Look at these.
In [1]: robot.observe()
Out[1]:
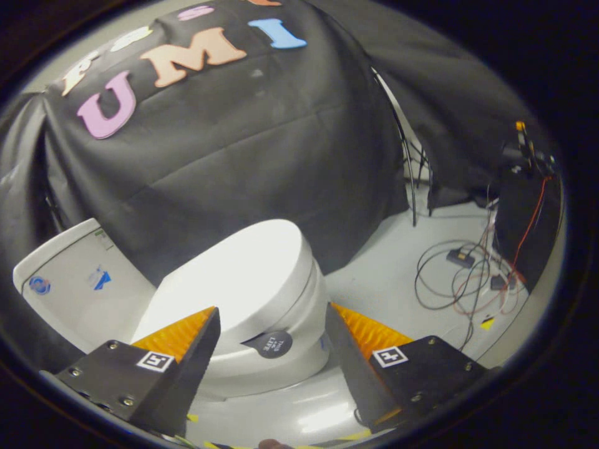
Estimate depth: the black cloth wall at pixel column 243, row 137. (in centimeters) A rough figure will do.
59 centimetres.
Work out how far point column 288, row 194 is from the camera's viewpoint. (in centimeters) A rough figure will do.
70 centimetres.
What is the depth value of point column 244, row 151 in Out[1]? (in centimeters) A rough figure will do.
61 centimetres.
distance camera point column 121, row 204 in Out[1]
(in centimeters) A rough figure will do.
55 centimetres.
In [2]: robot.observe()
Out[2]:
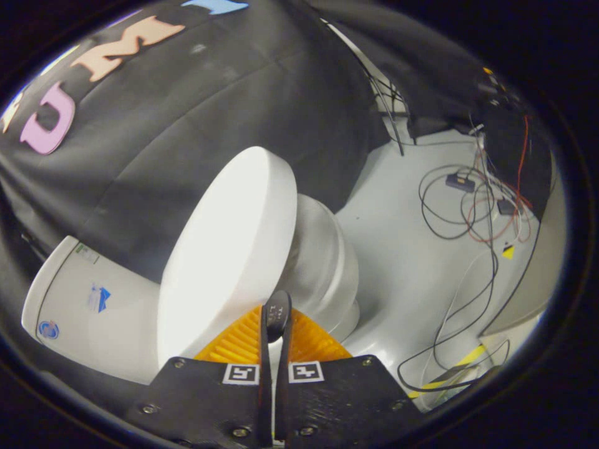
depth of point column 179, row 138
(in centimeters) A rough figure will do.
46 centimetres.
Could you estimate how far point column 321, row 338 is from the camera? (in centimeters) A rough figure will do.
9 centimetres.
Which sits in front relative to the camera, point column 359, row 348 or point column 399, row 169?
Point column 359, row 348.
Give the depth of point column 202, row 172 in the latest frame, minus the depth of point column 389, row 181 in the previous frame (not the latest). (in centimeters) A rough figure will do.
-31 centimetres.
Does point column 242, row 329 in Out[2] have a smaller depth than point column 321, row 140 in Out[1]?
Yes.
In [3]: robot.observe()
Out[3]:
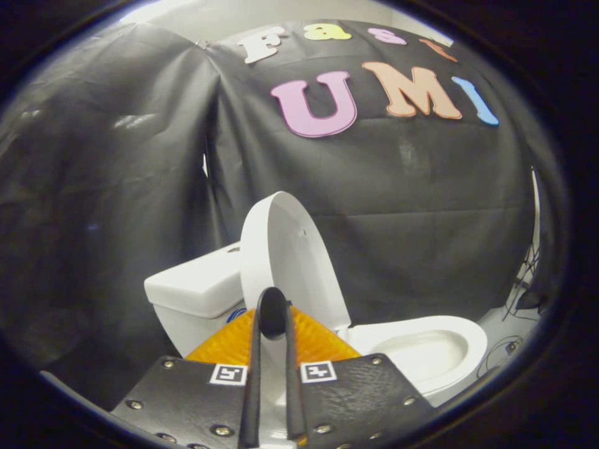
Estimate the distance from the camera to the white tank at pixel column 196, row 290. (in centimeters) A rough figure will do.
15 centimetres.
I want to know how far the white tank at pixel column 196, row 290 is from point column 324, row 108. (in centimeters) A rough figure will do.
75 centimetres.
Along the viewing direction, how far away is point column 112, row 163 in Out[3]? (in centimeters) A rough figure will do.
36 centimetres.
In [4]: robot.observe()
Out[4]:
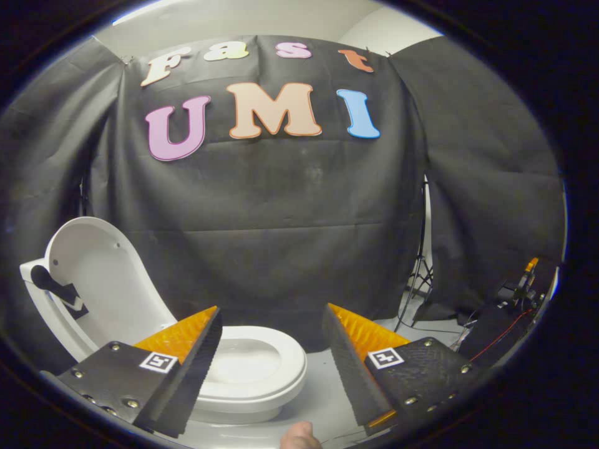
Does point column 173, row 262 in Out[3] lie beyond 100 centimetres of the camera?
No.
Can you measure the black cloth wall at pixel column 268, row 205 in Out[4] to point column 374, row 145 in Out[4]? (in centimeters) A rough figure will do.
49 centimetres.
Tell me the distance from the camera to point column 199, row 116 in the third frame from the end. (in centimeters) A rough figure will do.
45 centimetres.
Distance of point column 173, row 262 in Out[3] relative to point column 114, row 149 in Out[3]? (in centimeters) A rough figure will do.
42 centimetres.
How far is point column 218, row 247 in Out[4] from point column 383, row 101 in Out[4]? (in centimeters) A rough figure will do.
98 centimetres.
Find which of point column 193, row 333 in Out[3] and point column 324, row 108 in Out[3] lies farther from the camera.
Point column 324, row 108 in Out[3].
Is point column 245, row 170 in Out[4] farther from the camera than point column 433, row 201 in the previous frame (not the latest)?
Yes.
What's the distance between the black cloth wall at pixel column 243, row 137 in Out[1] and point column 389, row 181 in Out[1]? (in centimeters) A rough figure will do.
66 centimetres.
